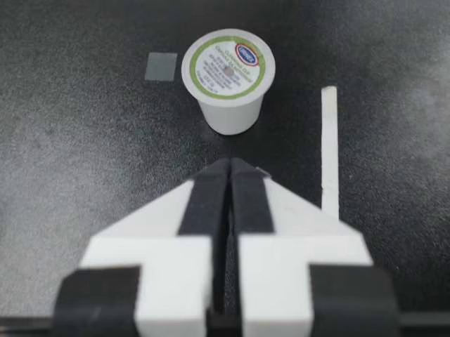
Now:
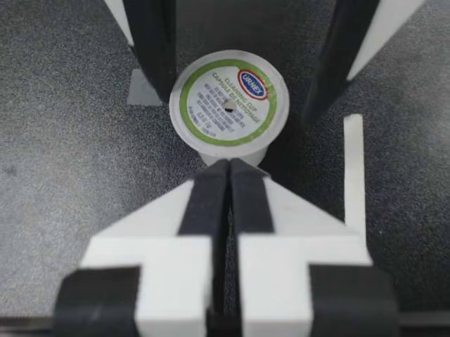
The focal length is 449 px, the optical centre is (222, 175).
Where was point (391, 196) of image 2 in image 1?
[359, 149]
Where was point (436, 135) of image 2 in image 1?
[397, 102]
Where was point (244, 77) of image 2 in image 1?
[240, 49]
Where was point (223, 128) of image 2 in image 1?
[223, 87]
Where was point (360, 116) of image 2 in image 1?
[334, 88]
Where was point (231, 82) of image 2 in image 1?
[230, 53]
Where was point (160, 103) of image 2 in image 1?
[172, 79]
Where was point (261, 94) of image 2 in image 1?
[253, 61]
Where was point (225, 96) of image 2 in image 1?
[225, 64]
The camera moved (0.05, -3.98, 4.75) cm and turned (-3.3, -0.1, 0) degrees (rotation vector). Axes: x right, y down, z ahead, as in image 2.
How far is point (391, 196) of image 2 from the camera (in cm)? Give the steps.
Same point in image 1: (359, 149)
Lens distortion: small
With the camera's turn undone = (359, 149) rotated by (3.3, 0.1, 0) degrees = (361, 123)
Shift in y = 123 - 196 = -73 px
Pixels from centre = 123 - 175 = -52 px
Depth = (focal length · move down - pixels from centre · move ahead) / shift = (449 · (-3.98) - (-52) · 4.75) / (-73) = (-1787.02 - (-247)) / (-73) = -1540.02 / (-73) = 21.1 cm
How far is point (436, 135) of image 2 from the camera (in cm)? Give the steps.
Same point in image 1: (397, 102)
Lens distortion: small
With the camera's turn undone = (397, 102) rotated by (3.3, 0.1, 0) degrees = (400, 75)
Shift in y = 75 - 135 = -60 px
Pixels from centre = 75 - 175 = -100 px
Depth = (focal length · move down - pixels from centre · move ahead) / shift = (449 · (-3.98) - (-100) · 4.75) / (-60) = (-1787.02 - (-475)) / (-60) = -1312.02 / (-60) = 21.9 cm
